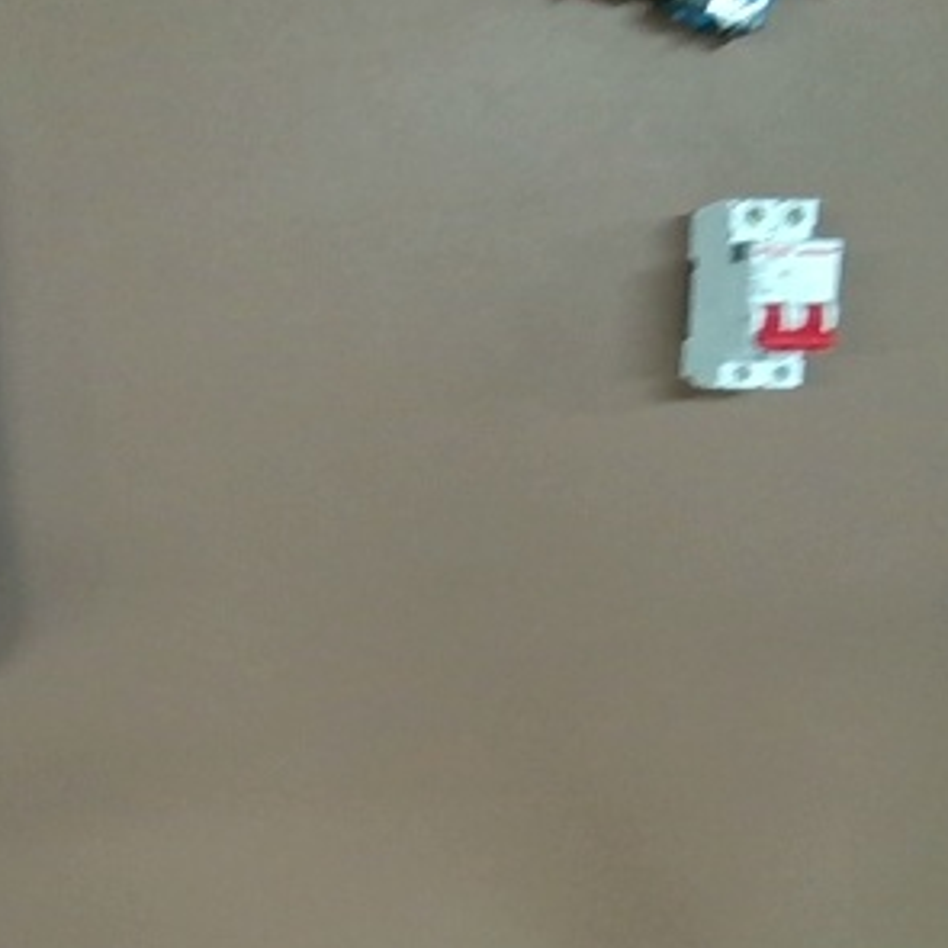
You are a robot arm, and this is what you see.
How wide is the white breaker located at (x=763, y=274) from the gripper's point of view? In inches, please. 2.4 inches
